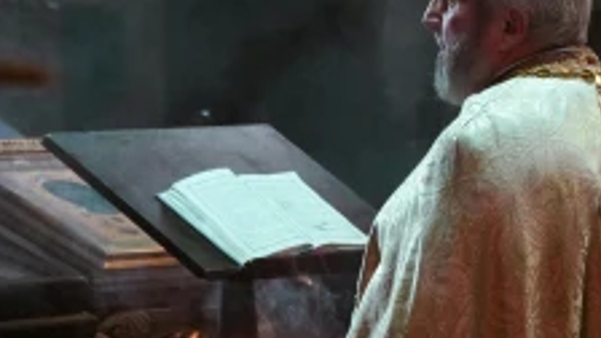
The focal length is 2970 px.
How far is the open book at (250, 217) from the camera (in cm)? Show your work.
Opposite edges: (158, 194), (366, 244)
Actual size ~ 37.1 cm
Apparent size = sqrt((366 - 158)**2 + (244 - 194)**2) = 214 px
Depth = focal length * actual size / apparent size = 2970 * 37.1 / 214 = 514.9 cm
